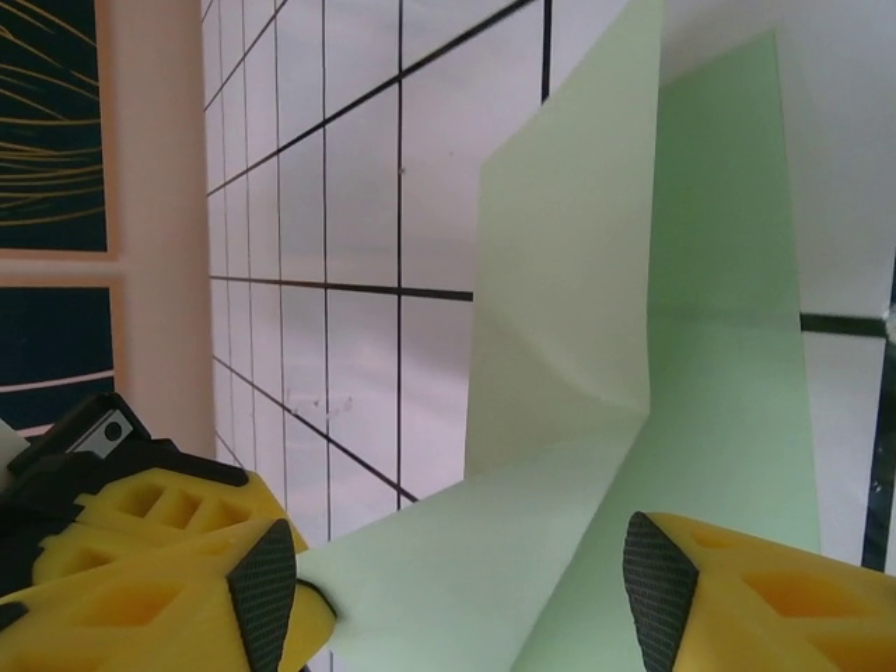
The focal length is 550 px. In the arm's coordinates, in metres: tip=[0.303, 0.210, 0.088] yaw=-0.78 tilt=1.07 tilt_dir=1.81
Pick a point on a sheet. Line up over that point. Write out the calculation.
Sheet: at (559, 419)
Where the gripper would land: (722, 480)
Offset right in the picture ≈ -0.055 m
Offset up in the picture ≈ 0.010 m
Picture right, in the arm's axes = (cos(yaw), sin(yaw)) = (cos(-0.78), sin(-0.78)) = (0.711, -0.703)
Picture up, in the arm's axes = (-sin(yaw), cos(yaw)) = (0.703, 0.711)
Move = offset right × picture right + offset up × picture up = -0.055 × (0.711, -0.703) + 0.010 × (0.703, 0.711) = (-0.032, 0.046) m
Goal = tip + move = (0.303, 0.210) + (-0.032, 0.046) = (0.271, 0.256) m
Length of the move = √((-0.032)² + 0.046²) = 0.056 m
Lined up before moving (within 0.02 m)? 0.056 ≥ 0.02, so no
